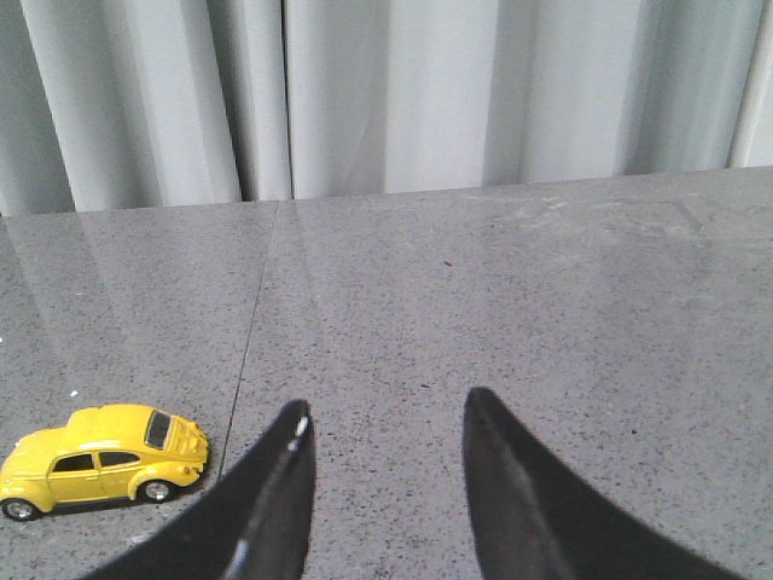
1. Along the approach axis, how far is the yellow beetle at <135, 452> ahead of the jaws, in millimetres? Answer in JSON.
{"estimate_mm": 156}
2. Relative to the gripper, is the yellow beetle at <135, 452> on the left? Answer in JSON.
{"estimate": true}
